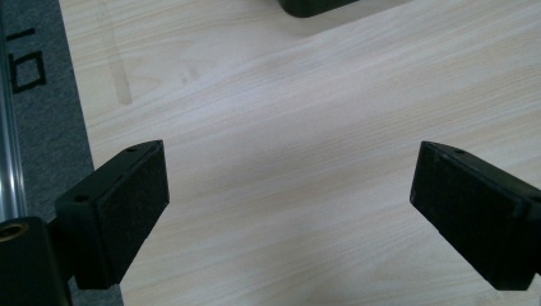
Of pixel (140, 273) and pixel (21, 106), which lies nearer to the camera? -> Pixel (140, 273) is closer.
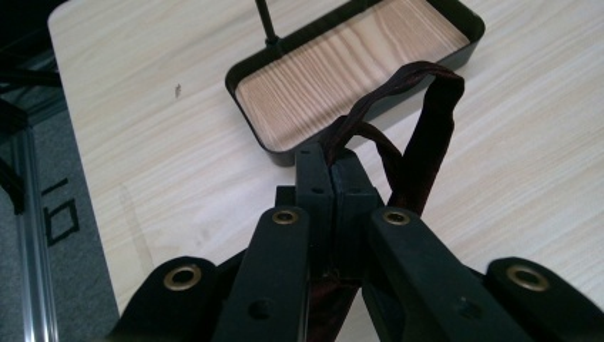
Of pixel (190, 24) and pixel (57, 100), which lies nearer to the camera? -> Pixel (190, 24) is closer.
